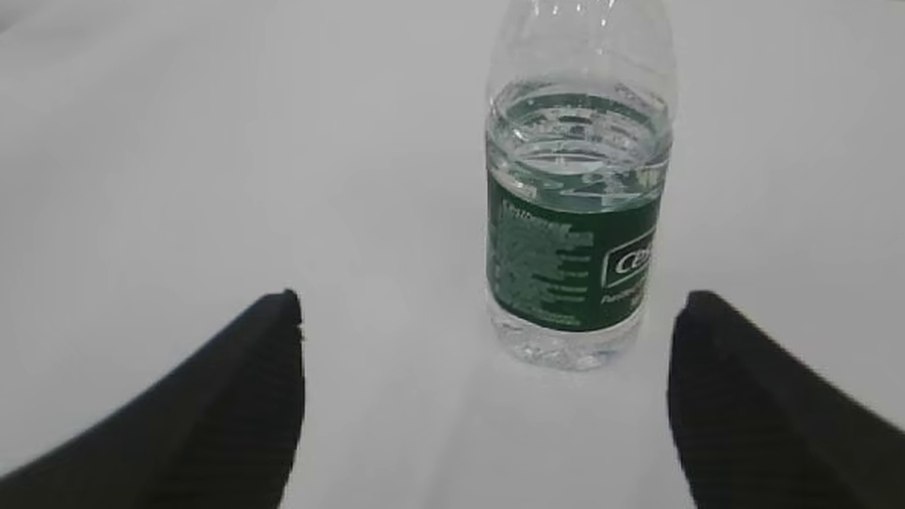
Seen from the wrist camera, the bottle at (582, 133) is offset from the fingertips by 3.3 cm right.
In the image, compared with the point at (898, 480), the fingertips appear higher.
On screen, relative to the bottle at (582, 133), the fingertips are lower.
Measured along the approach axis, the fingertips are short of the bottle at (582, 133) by 11.4 cm.
